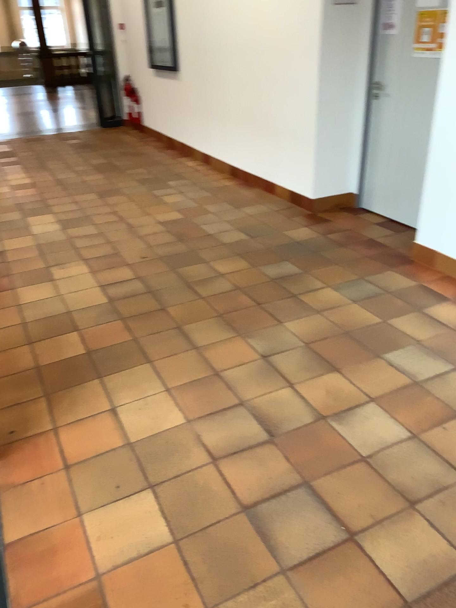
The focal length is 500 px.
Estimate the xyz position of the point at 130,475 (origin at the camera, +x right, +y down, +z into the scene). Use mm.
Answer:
(-355, 654, 1859)

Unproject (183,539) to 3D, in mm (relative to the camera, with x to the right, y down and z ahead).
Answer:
(-142, 776, 1620)

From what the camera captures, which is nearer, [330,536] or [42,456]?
[330,536]

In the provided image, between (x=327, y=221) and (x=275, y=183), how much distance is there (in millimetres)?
728

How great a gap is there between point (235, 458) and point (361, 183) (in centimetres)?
304

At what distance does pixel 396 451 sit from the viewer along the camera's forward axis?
6.31 ft

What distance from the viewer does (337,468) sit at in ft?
6.10

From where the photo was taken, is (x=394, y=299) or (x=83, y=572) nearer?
(x=83, y=572)

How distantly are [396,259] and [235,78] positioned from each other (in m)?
2.46

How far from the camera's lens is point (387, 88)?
376 centimetres

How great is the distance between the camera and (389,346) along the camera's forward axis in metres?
2.55

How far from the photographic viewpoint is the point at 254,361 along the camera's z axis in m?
2.48

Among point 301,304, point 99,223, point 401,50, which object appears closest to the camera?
point 301,304

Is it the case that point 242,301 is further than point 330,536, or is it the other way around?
point 242,301

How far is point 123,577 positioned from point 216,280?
80.2 inches

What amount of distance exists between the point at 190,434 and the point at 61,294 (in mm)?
1564

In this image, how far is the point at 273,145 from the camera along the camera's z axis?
4.53m

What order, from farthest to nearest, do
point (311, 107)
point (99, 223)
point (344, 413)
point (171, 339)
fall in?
point (99, 223), point (311, 107), point (171, 339), point (344, 413)

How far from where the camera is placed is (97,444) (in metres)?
2.01

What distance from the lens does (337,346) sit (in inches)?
101

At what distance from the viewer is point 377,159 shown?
159 inches

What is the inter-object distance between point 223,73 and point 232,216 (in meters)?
1.58

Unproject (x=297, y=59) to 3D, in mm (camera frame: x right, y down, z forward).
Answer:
(546, -1860, 3947)
